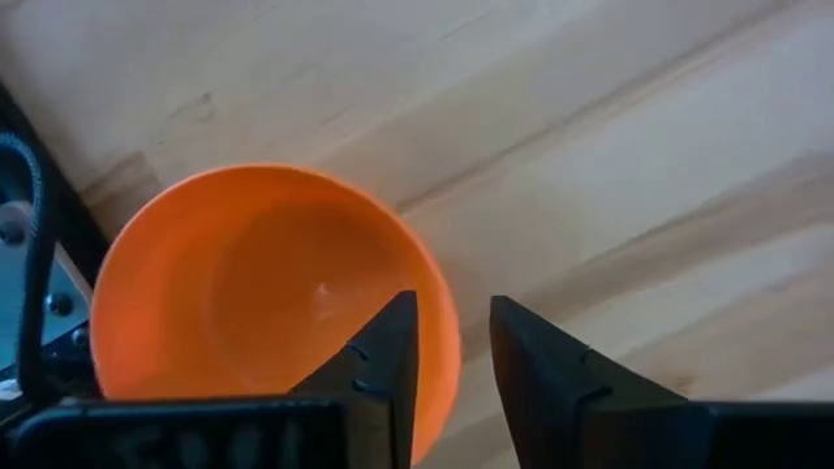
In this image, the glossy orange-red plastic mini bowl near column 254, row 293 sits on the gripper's left.
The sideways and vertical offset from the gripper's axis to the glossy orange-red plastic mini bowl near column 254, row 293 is 7.7 cm to the left and 2.4 cm down.
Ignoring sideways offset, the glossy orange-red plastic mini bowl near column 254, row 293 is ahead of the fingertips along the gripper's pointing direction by 5.6 cm.
